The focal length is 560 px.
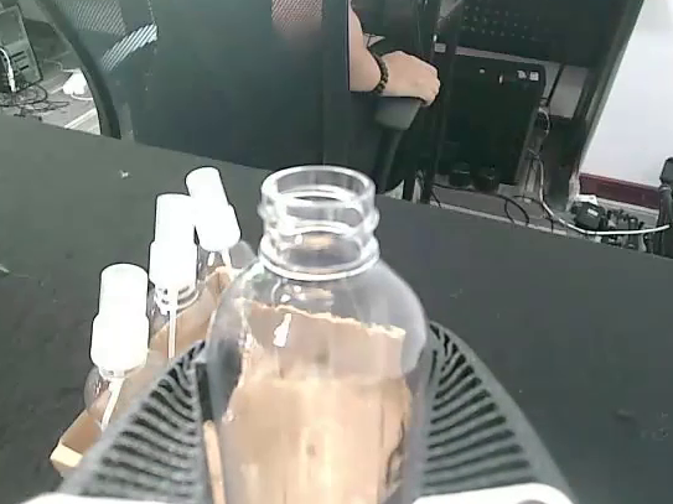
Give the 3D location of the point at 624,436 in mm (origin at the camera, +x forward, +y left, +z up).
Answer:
(333, -170, -109)

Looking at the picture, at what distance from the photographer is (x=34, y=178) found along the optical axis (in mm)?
493

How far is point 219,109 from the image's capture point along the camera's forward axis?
74.0cm

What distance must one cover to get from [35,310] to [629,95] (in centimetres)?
152.1

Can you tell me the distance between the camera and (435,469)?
0.088 meters

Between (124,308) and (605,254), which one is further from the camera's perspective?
(605,254)

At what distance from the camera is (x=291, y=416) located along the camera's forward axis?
0.347 feet

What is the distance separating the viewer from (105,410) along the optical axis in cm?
24.9

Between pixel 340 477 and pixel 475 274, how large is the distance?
0.333 meters

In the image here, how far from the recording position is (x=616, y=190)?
1607 millimetres

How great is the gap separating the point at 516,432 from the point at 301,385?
3.8 cm

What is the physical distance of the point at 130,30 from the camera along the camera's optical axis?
71.1cm

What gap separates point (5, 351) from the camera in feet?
1.188

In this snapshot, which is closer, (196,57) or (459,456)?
(459,456)

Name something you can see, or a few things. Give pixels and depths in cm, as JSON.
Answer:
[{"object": "uncapped bottle", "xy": [319, 299], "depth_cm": 10.6}]

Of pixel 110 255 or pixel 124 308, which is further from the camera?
pixel 110 255

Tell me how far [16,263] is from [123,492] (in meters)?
0.393

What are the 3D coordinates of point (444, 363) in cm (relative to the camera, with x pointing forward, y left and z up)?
(11.0, -2.1, -2.2)
